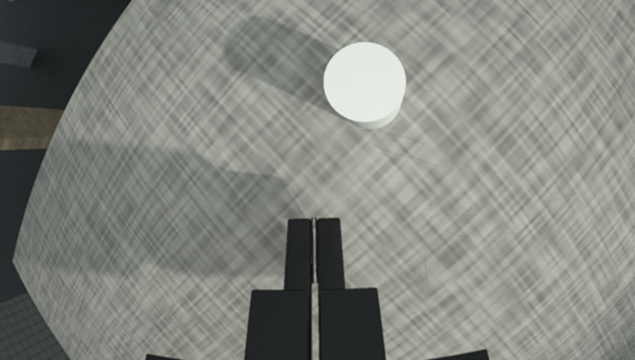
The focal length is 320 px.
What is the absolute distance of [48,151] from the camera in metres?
0.204

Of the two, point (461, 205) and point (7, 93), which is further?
point (7, 93)

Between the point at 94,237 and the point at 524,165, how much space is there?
10.97 inches

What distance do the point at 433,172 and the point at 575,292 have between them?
0.112 metres

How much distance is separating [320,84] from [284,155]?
39 mm

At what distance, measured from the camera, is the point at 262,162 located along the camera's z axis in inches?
6.32

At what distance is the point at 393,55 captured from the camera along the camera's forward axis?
106 millimetres

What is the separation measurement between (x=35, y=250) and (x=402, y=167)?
0.335m

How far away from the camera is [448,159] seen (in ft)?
0.462

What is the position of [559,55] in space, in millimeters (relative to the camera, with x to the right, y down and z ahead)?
(124, -64, 122)

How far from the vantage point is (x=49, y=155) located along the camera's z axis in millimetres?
203

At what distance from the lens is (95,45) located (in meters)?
1.298

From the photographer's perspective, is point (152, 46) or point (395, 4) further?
point (152, 46)

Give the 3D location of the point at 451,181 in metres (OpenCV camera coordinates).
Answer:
(0.063, 0.001, 0.141)

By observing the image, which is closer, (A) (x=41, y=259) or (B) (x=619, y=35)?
(B) (x=619, y=35)

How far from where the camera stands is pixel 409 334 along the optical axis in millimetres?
152

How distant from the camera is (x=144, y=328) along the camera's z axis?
7.60 inches
